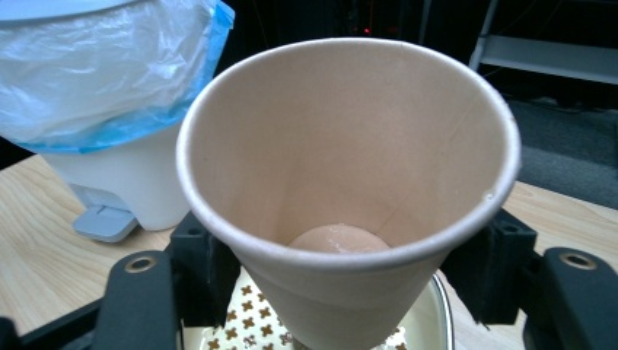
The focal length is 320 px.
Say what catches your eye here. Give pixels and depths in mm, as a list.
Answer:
- paper cup [350,181]: 138 mm

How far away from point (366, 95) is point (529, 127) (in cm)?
196.9

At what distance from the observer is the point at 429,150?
0.308 ft

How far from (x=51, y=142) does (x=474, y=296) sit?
34.1 centimetres

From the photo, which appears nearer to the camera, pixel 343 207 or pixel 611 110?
pixel 343 207

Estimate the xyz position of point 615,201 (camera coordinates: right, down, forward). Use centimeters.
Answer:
(122.8, 10.9, 125.9)

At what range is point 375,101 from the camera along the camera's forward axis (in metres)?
0.101

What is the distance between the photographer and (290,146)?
0.116m

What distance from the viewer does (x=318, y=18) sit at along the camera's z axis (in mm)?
1585

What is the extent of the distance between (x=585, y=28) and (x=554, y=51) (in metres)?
0.200

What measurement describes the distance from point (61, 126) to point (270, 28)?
5.299ft

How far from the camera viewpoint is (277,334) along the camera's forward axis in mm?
185

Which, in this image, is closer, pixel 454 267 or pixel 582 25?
pixel 454 267

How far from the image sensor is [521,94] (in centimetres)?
188.6

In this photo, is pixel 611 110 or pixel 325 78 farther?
pixel 611 110

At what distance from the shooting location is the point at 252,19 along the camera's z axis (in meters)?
1.613

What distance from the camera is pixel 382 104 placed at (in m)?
0.100

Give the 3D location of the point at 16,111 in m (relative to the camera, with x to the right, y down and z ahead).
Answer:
(-0.240, -0.052, 0.259)
